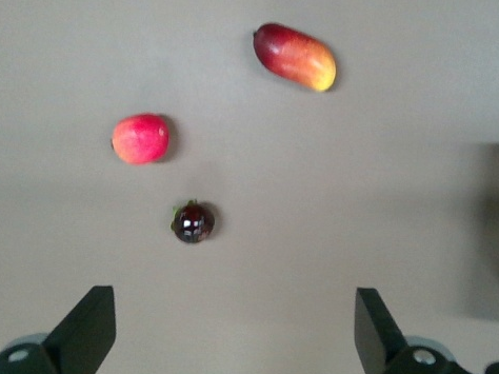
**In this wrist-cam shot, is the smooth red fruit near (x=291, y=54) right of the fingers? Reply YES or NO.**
YES

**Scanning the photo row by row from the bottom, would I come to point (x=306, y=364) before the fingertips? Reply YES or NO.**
YES

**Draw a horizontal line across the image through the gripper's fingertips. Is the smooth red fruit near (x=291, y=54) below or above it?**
above

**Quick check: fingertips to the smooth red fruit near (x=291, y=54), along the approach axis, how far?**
~37.2 cm

